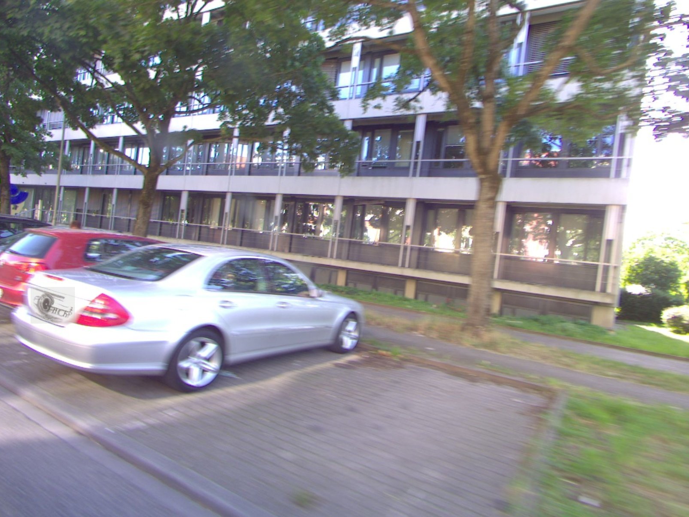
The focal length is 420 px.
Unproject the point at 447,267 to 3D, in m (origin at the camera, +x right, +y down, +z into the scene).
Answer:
(4.53, 0.39, 18.58)

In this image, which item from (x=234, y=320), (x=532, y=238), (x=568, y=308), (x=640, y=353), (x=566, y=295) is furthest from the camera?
(x=532, y=238)

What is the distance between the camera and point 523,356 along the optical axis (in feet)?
24.4

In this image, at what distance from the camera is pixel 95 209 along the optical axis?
33790 mm

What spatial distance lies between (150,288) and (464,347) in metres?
5.59

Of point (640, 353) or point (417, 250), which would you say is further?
point (417, 250)

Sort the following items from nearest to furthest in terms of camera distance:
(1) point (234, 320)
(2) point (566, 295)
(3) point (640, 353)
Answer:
(1) point (234, 320) → (3) point (640, 353) → (2) point (566, 295)

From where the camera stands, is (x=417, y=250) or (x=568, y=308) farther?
(x=417, y=250)

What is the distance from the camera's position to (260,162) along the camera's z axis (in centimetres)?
2320

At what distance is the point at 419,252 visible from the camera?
19.3 metres

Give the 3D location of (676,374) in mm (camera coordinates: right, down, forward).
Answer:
(5622, 1887, 7038)

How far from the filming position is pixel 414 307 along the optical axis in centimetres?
1307

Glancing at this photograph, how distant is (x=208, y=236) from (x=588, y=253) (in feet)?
67.9

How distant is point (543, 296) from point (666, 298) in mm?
11467

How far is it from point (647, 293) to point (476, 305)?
779 inches

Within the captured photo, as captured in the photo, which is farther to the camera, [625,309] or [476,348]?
[625,309]

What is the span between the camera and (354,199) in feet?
69.6

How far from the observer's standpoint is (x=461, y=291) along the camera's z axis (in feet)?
59.3

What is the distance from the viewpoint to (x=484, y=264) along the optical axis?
8.51 metres

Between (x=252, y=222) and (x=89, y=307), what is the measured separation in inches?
866

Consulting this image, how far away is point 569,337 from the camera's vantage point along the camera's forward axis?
10.6 meters

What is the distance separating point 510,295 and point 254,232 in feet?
47.5

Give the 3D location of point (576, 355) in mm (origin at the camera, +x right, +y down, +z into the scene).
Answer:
(4294, 1729, 7751)
